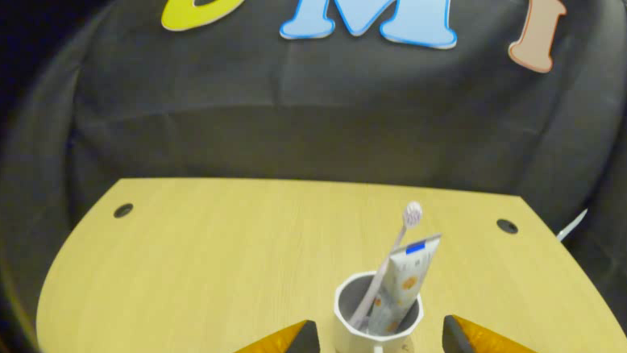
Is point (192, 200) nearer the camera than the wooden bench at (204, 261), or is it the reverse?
the wooden bench at (204, 261)
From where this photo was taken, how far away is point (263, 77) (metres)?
roughly 0.475 m
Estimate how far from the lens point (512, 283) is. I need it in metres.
roughly 0.331 m
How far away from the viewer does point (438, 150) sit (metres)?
roughly 0.522 m
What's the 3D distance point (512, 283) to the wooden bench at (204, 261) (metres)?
roughly 0.571 m
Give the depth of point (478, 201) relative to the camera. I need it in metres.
roughly 0.565 m
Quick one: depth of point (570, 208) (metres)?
roughly 0.448 m
